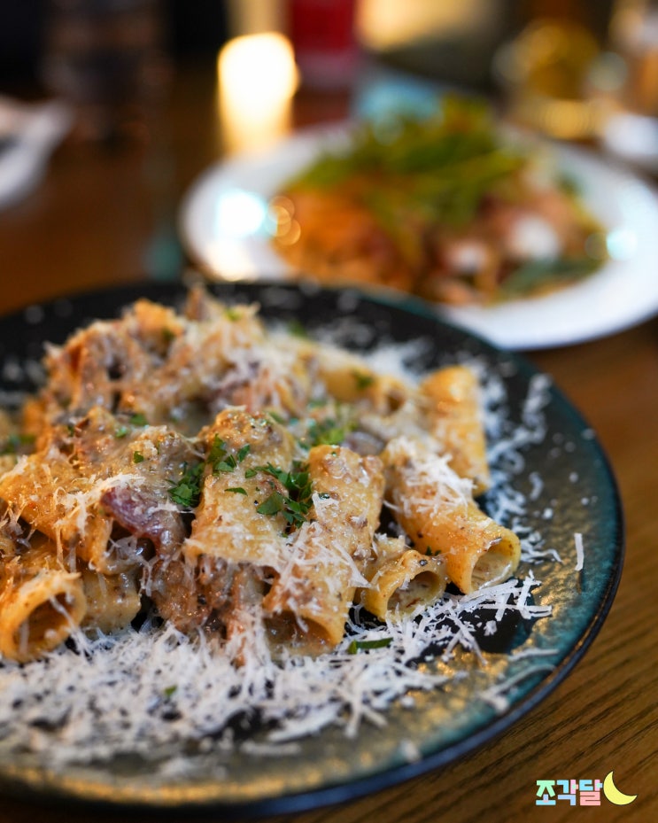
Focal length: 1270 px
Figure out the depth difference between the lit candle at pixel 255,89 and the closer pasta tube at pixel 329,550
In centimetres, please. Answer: 44.0
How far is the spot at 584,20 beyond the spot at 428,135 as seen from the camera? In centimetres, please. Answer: 31.9
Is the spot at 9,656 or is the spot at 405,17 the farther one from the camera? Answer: spot at 405,17
